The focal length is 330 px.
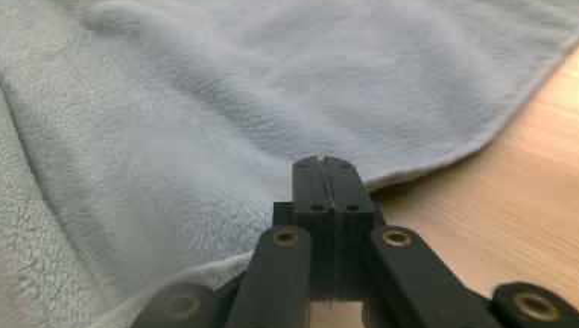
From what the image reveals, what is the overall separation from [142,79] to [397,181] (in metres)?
0.169

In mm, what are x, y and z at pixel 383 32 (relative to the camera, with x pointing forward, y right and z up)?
(214, 61, 85)

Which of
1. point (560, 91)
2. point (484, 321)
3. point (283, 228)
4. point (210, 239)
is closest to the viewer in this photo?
point (484, 321)

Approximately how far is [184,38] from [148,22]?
37 millimetres

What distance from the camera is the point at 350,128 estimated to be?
0.584 feet

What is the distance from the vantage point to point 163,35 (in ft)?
0.738

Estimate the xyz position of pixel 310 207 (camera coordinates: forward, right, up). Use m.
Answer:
(0.082, 0.005, -0.011)

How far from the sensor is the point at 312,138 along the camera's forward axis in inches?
6.74

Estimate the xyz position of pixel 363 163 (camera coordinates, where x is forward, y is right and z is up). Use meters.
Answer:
(0.166, 0.038, 0.000)

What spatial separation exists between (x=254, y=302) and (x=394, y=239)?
0.035 metres

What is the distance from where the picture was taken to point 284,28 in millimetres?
226

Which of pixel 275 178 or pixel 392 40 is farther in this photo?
pixel 392 40

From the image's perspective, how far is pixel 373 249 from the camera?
2.75 inches

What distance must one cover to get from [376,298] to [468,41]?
19.7cm

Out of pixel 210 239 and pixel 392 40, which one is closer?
pixel 210 239

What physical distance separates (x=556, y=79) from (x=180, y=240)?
0.218m

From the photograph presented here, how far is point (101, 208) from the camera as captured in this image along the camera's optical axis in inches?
6.55

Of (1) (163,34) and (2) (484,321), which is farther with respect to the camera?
(1) (163,34)

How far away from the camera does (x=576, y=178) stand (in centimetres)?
14.6

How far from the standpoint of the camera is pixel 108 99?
0.208 metres

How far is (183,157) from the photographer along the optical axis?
17.2cm

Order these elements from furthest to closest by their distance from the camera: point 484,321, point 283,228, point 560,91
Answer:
point 560,91
point 283,228
point 484,321

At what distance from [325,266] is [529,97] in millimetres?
175
